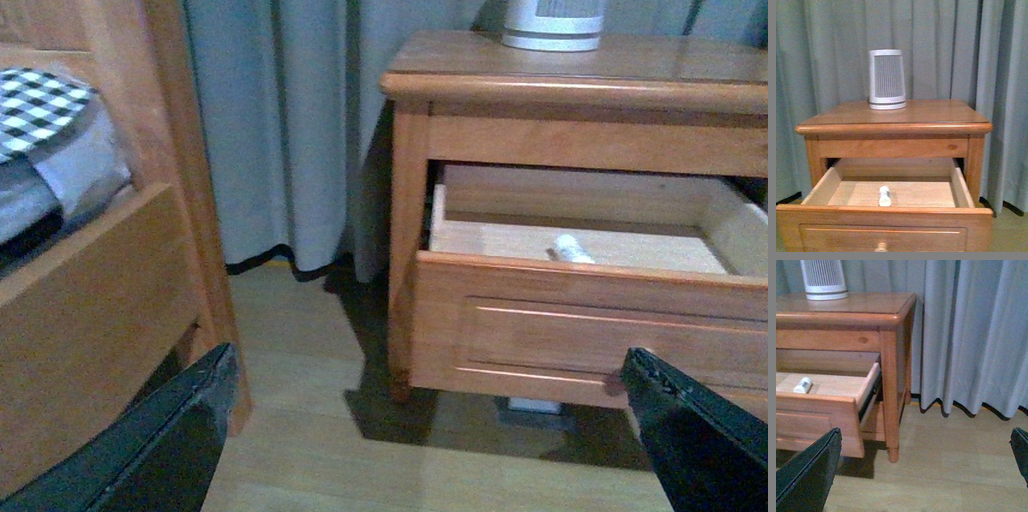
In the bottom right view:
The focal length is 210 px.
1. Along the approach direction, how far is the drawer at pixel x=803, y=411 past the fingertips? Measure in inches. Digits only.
9.0
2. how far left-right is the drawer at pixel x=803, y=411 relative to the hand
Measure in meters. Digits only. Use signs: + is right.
-0.199
